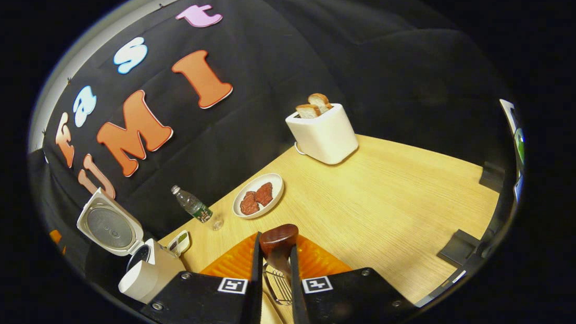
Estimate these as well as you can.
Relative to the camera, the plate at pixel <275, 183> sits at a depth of 53.6 cm.
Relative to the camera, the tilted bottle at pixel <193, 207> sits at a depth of 45.2 cm.
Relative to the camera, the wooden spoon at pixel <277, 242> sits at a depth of 10.4 cm.
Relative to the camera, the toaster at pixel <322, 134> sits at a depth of 40.1 cm.
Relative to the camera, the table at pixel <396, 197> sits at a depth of 26.8 cm.
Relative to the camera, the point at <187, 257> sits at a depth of 42.0 cm.
